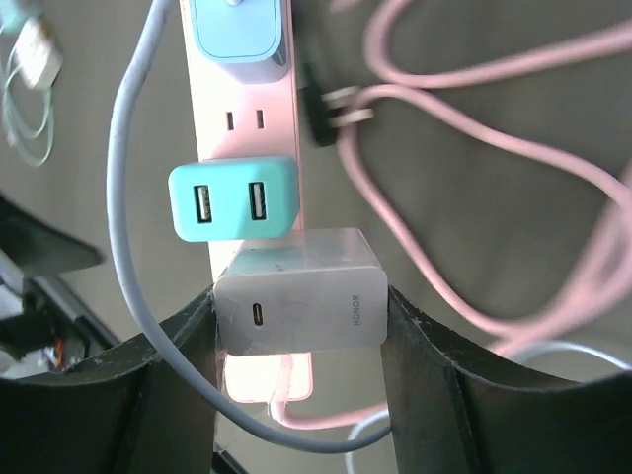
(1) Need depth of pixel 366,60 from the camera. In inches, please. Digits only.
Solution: 9.6
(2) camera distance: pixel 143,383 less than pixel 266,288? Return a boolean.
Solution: true
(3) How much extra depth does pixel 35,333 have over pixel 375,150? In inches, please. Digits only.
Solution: 11.9
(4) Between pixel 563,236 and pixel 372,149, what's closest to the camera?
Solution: pixel 563,236
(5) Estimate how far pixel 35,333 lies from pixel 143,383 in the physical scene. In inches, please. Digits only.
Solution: 24.3
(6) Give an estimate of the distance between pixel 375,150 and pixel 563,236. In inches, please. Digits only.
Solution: 4.6
